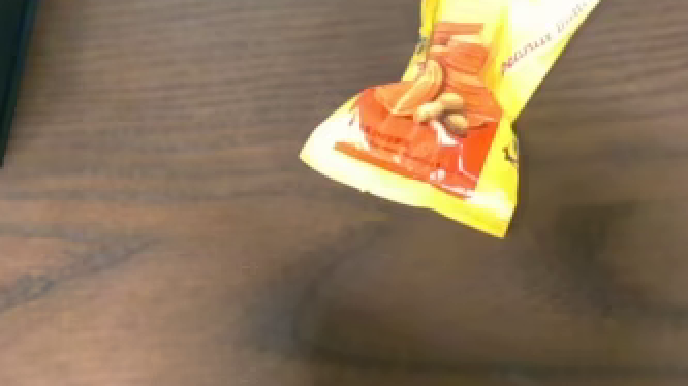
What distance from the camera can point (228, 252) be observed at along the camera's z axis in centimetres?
21.8

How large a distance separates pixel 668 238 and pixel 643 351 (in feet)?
0.13

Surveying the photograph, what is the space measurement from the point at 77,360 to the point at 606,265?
0.17 metres

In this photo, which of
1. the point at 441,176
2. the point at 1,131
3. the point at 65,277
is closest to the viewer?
the point at 441,176

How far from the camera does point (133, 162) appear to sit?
9.22 inches

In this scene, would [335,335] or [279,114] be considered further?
[279,114]

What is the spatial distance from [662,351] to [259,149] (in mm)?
144

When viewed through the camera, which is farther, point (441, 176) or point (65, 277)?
point (65, 277)

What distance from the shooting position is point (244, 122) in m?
0.24

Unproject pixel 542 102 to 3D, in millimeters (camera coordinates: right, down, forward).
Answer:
(70, -32, 238)

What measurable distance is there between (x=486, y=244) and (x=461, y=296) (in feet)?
0.06

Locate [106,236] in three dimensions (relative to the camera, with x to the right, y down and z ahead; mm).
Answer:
(-79, 15, 222)

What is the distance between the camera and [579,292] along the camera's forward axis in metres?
0.21

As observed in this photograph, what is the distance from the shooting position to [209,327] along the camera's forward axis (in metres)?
0.21

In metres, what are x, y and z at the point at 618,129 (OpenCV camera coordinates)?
(0.095, -0.022, 0.232)

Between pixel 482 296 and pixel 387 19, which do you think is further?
pixel 387 19

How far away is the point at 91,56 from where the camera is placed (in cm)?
25.5

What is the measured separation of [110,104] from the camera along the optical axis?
24.5 cm

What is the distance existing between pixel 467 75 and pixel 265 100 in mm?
77

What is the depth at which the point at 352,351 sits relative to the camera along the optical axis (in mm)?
202

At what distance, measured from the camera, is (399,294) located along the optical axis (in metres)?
0.21

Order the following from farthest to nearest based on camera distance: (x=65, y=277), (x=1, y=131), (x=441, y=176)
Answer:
(x=1, y=131) > (x=65, y=277) > (x=441, y=176)

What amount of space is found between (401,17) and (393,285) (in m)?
0.11
